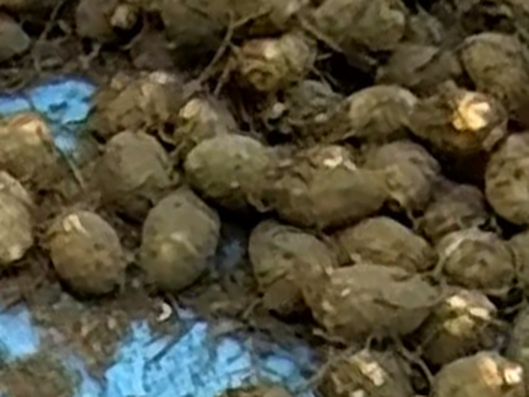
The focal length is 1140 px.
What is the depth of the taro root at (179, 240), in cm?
57.1
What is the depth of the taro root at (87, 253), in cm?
56.8
